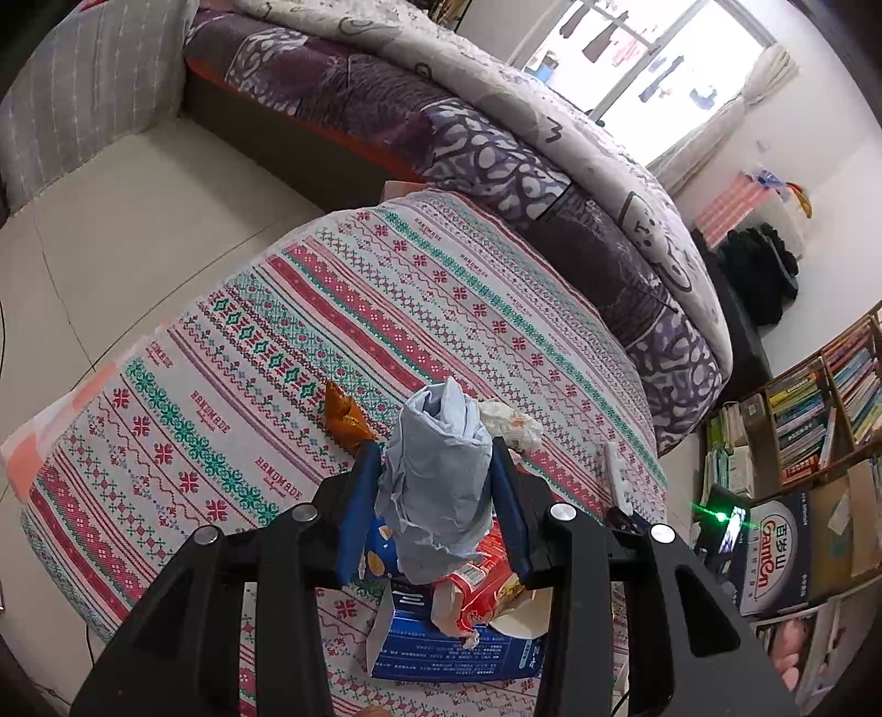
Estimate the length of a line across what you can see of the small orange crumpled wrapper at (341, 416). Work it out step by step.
Real size ≈ 3.1 cm
Edge pixels: (325, 427), (359, 405)
Size in the image = √((359 − 325)² + (427 − 405)²) = 40 px
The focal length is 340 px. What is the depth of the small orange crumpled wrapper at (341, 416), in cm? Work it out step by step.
Depth = focal length × real size / size in the image = 340 × 3.1 / 40 = 26.4 cm
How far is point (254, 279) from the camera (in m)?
0.268
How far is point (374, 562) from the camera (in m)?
0.203
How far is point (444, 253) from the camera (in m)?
0.384
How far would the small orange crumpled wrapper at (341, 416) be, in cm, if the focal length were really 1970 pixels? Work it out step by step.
Depth = focal length × real size / size in the image = 1970 × 3.1 / 40 = 152.7 cm
